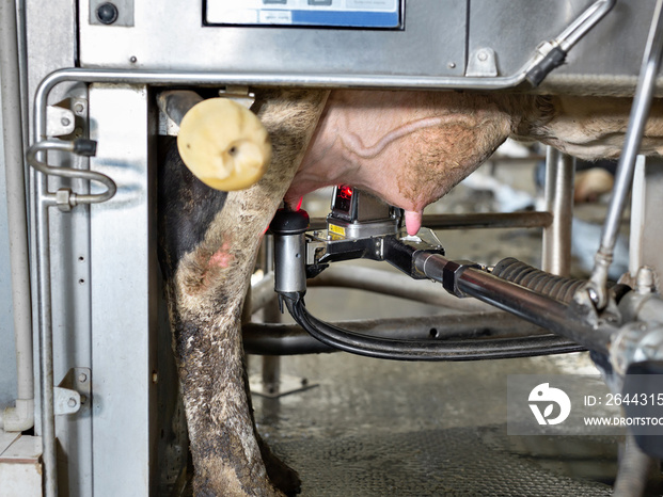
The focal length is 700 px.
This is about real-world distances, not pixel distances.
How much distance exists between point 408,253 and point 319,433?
70 cm

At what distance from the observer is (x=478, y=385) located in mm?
2228

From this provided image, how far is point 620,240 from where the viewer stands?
4.44 meters

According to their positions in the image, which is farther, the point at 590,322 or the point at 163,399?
the point at 163,399

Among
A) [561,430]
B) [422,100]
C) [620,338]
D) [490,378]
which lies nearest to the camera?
[620,338]

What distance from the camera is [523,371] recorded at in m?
2.36

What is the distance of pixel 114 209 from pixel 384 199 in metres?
0.50

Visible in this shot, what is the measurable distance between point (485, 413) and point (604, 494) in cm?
50

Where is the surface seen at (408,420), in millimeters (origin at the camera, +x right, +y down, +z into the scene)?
(217, 486, 1968)

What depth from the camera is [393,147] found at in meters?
1.15

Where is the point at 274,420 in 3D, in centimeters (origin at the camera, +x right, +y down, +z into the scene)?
(-16, 49, 198)

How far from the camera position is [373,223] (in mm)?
1442

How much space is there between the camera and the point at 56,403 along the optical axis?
0.99 m

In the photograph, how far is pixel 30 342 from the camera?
107 centimetres

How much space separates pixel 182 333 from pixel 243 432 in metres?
0.22

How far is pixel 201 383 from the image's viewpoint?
1221 mm

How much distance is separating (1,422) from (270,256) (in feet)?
4.89

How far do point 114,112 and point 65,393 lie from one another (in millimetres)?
398

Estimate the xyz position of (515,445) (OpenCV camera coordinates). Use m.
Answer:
(0.47, 0.51, 1.80)

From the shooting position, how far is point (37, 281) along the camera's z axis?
996 mm

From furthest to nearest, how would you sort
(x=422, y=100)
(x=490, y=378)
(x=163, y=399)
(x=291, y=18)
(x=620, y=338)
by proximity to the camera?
(x=490, y=378) > (x=163, y=399) > (x=422, y=100) > (x=291, y=18) > (x=620, y=338)

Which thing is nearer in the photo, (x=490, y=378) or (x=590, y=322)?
(x=590, y=322)
